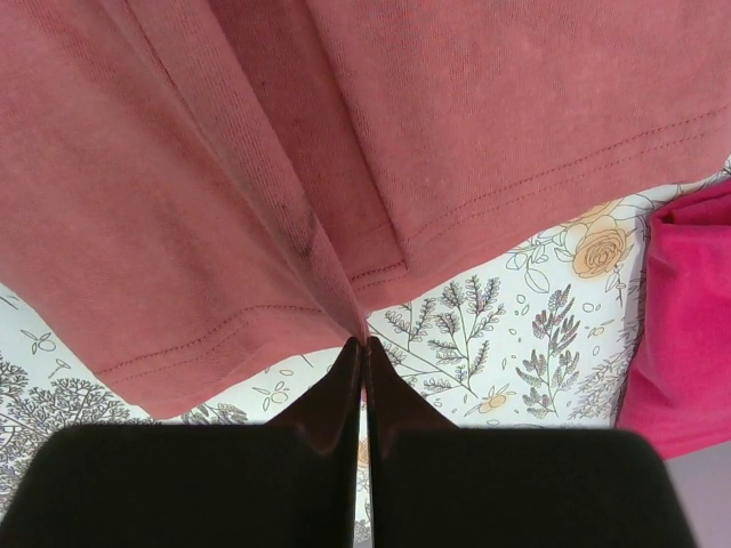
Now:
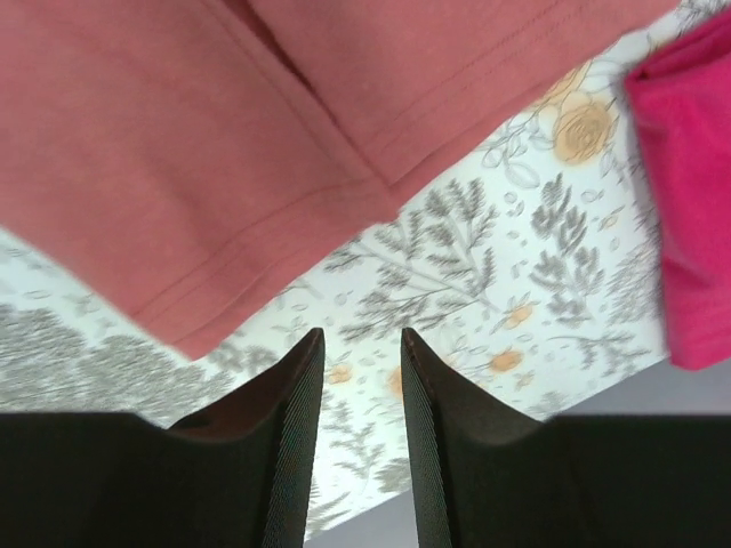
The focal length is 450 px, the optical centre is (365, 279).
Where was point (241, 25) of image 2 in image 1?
[318, 93]
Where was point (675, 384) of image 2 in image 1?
hidden
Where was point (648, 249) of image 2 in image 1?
[621, 358]
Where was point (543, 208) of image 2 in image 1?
[545, 312]
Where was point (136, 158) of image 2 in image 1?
[155, 201]
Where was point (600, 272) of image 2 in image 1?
[576, 373]
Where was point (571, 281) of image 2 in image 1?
[549, 377]
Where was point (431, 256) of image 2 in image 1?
[431, 341]
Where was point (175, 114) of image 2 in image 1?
[215, 166]
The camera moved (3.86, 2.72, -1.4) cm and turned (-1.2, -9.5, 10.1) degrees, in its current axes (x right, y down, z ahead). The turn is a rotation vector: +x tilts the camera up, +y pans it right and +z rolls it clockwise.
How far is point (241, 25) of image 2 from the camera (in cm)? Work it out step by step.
Same point in image 1: (318, 93)
Lens distortion: small
Corrected for the turn = (318, 93) rotated by (1.2, 9.5, -10.1) degrees = (360, 88)
Parallax in x = 360 − 241 = 119 px
Pixels from centre = 360 − 365 = -5 px
Depth = (focal length × move right − pixels from centre × move ahead) ÷ parallax = (450 × 3.86 − (-5) × (-1.4)) ÷ 119 = (1737 − 7) ÷ 119 = 1730 ÷ 119 = 14.5 cm
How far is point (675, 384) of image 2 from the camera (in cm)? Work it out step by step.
Same point in image 1: hidden, so can't triangulate
Depth ≈ 31.6 cm
